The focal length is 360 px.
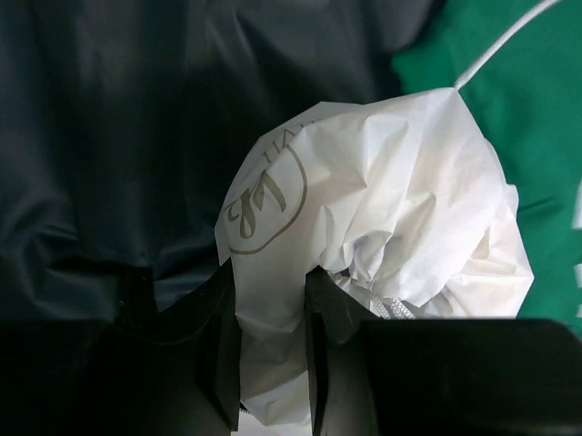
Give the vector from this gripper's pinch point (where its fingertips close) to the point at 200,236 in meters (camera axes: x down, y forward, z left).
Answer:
(-0.007, 0.070, 0.051)

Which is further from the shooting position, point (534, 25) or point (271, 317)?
point (534, 25)

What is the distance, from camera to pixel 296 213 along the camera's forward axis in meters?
0.11

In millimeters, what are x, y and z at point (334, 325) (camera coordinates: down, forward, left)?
(22, 74, -8)

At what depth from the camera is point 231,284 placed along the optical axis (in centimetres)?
10.7

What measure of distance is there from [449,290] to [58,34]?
200 mm

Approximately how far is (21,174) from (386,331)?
0.758ft

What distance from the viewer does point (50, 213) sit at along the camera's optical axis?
213mm

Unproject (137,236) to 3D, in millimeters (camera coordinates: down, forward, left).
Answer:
(10, 202, 89)

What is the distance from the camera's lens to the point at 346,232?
108 millimetres

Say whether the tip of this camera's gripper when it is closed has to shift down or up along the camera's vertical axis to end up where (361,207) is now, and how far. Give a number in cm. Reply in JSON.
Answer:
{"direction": "up", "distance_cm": 2.2}

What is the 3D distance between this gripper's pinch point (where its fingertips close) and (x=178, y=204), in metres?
0.09

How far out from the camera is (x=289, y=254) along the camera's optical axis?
0.11m

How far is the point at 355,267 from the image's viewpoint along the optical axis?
4.61 inches

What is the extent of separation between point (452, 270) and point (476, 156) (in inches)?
1.58

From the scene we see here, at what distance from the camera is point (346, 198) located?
10.4cm

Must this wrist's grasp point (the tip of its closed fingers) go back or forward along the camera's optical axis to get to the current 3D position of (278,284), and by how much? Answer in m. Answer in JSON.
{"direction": "back", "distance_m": 0.040}

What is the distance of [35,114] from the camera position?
0.582 feet

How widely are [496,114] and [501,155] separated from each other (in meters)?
0.02

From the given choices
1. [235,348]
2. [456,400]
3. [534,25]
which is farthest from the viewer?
[534,25]

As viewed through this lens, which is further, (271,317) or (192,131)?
(192,131)

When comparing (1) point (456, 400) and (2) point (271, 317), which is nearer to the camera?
(1) point (456, 400)

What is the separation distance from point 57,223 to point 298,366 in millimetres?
184

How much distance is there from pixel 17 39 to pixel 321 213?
0.538 ft

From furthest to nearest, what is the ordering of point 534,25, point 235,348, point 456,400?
point 534,25
point 235,348
point 456,400

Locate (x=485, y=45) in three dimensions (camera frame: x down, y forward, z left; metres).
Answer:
(-0.091, 0.187, -0.101)

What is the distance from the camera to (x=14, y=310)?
0.21 metres
